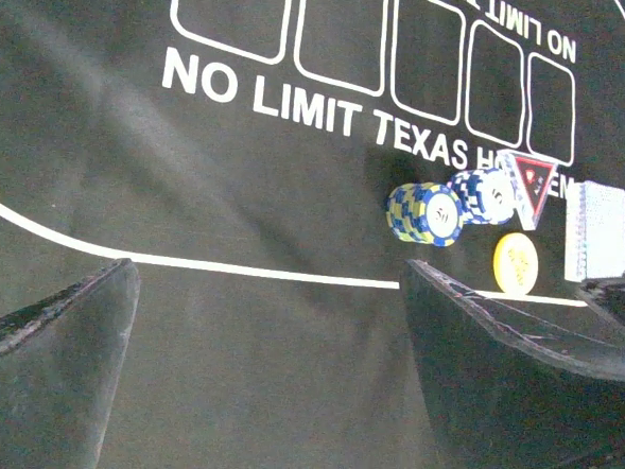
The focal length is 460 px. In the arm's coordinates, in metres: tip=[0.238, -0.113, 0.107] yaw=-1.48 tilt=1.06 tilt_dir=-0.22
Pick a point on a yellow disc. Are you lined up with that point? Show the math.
Yellow disc: pixel (514, 254)
Going straight down, the gripper lands at: (174, 265)
Offset right in the picture ≈ 0.277 m
Offset up in the picture ≈ 0.007 m
Picture right, in the arm's axes = (cos(yaw), sin(yaw)) = (cos(-1.48), sin(-1.48)) = (0.091, -0.996)
Picture up, in the arm's axes = (-sin(yaw), cos(yaw)) = (0.996, 0.091)
Move = offset right × picture right + offset up × picture up = 0.277 × (0.091, -0.996) + 0.007 × (0.996, 0.091) = (0.032, -0.275) m
New position = tip + move = (0.238, -0.113) + (0.032, -0.275) = (0.270, -0.388) m
Length of the move = √(0.032² + (-0.275)²) = 0.277 m
Lined up (within 0.02 m)? 0.277 ≥ 0.02, so no
